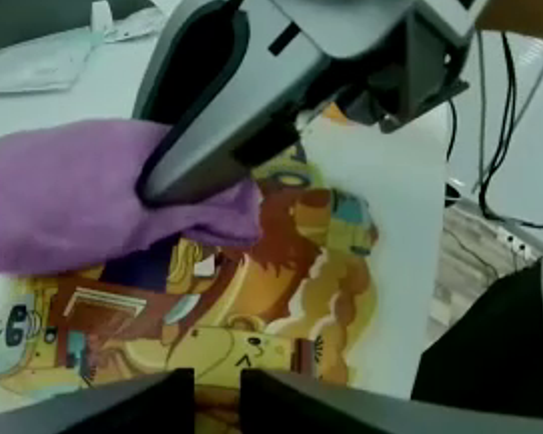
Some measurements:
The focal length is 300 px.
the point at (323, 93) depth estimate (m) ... 0.109
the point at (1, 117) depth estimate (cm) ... 21.2
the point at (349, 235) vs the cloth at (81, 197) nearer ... cloth at (81, 197)
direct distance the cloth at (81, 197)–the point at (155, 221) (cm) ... 3.8
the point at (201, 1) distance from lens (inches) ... 4.8
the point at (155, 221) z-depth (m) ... 0.143
